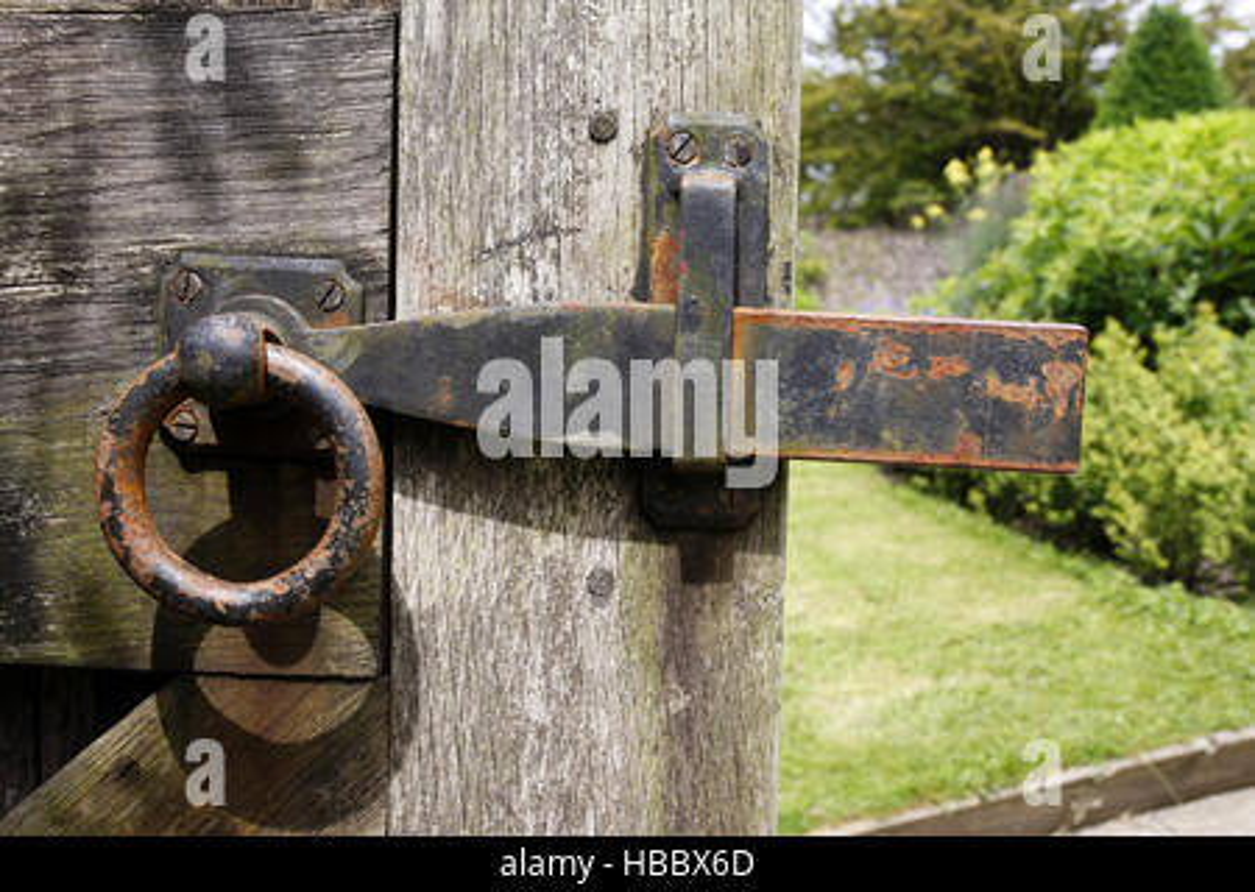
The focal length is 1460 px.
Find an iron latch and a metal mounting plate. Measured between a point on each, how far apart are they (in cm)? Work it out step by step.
Iron latch: pixel (620, 366), depth ≈ 37.1 cm
Metal mounting plate: pixel (704, 285), depth ≈ 36.6 cm
Difference across the image ≈ 2.9 cm
Depth difference = 37.1 - 36.6 = 0.5 cm
Straight-line distance = √(difference across the image² + depth difference²) = √(2.9² + 0.5²) = 2.9 cm
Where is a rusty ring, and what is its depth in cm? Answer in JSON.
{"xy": [196, 581], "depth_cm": 36.1}
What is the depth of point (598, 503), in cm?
39.2
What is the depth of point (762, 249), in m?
0.376
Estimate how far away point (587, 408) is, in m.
0.372
